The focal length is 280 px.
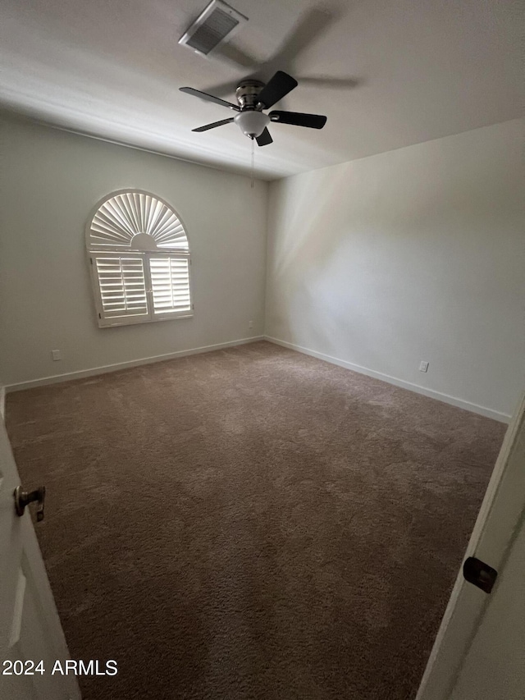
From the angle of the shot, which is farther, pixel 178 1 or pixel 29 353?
pixel 29 353

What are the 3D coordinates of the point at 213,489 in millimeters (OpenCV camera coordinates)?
(-323, 922, 1871)

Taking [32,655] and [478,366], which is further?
[478,366]

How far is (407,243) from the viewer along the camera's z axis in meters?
3.18

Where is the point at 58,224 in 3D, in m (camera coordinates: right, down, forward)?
(-2.15, -1.32, 2.98)

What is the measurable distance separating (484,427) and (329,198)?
324 cm

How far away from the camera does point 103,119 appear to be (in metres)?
2.59

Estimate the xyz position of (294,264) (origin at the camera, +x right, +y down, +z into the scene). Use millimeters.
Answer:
(510, -1342, 4449)

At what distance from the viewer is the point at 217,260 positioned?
4.28m

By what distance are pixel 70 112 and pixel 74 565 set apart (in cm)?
340

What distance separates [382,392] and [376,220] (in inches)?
81.1

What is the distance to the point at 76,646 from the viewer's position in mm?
1103

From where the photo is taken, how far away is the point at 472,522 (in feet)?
5.61

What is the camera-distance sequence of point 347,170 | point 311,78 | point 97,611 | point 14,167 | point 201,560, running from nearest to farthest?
point 97,611 → point 201,560 → point 311,78 → point 14,167 → point 347,170

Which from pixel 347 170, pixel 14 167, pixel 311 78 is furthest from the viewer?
pixel 347 170

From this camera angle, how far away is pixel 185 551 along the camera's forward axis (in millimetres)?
1476

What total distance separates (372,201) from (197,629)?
402cm

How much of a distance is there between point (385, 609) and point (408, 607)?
11 cm

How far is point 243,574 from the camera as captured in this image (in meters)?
1.38

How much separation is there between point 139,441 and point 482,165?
12.7 ft

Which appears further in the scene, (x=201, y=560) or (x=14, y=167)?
(x=14, y=167)

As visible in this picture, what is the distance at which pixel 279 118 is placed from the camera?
78.4 inches

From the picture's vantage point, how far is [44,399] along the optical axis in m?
2.91
